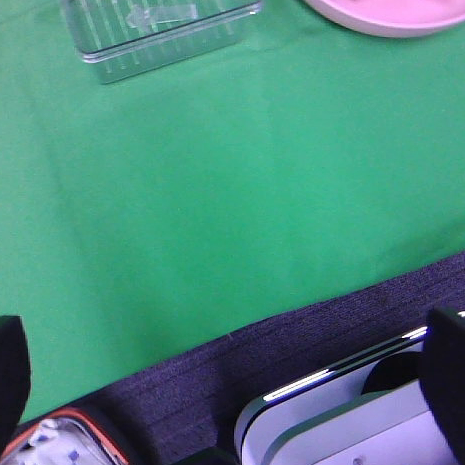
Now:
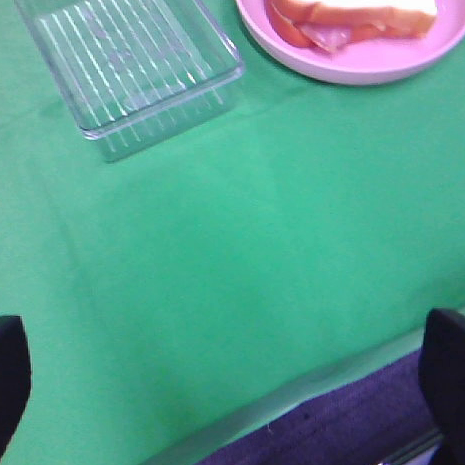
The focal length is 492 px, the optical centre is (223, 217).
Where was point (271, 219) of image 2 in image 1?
[262, 167]
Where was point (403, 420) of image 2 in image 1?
[352, 332]
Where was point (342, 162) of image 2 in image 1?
[342, 116]
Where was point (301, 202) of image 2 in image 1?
[294, 154]
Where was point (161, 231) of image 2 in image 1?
[151, 165]
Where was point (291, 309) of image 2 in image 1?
[268, 259]
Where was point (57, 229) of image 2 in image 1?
[46, 149]
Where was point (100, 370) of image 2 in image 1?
[82, 294]
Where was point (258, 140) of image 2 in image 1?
[261, 80]
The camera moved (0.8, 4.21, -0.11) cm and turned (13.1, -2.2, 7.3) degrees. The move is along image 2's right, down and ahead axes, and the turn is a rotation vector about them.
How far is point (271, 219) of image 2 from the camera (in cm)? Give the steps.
Match in image 1: (262, 167)
Lens distortion: small
Without the rotation = (262, 167) rotated by (-13.1, 2.2, -7.3) degrees = (282, 274)
Shift in y = 274 − 219 = 55 px
Pixels from centre = 274 − 217 = 57 px
Depth = (focal length × move down − pixels from centre × move ahead) ÷ shift = (492 × 4.21 − 57 × (-0.11)) ÷ 55 = (2071.32 − (-6.27)) ÷ 55 = 2077.59 ÷ 55 = 37.8 cm
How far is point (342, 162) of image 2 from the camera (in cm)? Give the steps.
Match in image 1: (342, 116)
Lens distortion: small
Without the rotation = (342, 116) rotated by (-13.1, 2.2, -7.3) degrees = (353, 214)
Shift in y = 214 − 162 = 52 px
Pixels from centre = 214 − 217 = -3 px
Depth = (focal length × move down − pixels from centre × move ahead) ÷ shift = (492 × 4.21 − (-3) × (-0.11)) ÷ 52 = (2071.32 − 0.33) ÷ 52 = 2070.99 ÷ 52 = 39.8 cm
